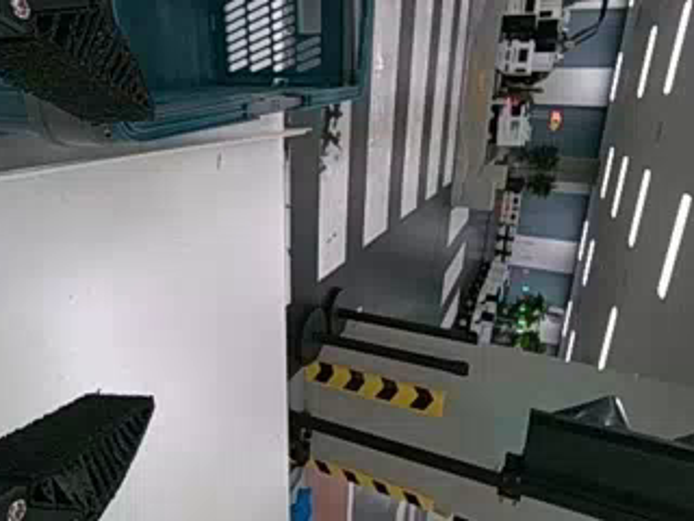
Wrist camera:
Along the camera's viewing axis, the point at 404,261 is 464.3 cm out.
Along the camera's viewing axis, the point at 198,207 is 48.6 cm out.
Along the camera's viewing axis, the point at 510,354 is 302.5 cm out.
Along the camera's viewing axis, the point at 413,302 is 533.5 cm out.
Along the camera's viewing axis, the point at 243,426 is 64.1 cm out.
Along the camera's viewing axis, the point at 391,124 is 354.6 cm out.
